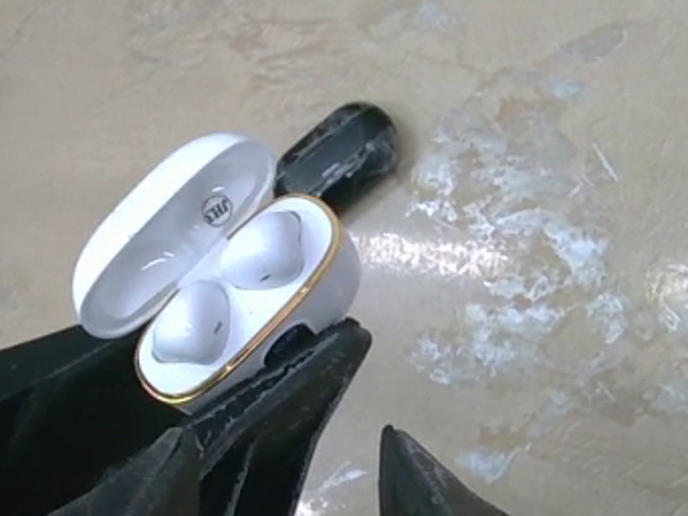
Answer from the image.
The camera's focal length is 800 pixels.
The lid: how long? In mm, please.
A ruler laid along the lid would read about 50 millimeters.
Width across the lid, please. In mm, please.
A grasp on the lid requires a jaw opening of about 20 millimeters.
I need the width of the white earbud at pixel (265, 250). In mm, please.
The physical width of the white earbud at pixel (265, 250) comes out to 16 millimeters.
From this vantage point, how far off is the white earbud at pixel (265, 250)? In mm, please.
The white earbud at pixel (265, 250) lies at roughly 158 millimeters from the camera.
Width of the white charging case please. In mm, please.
The width across the white charging case works out to 48 millimeters.
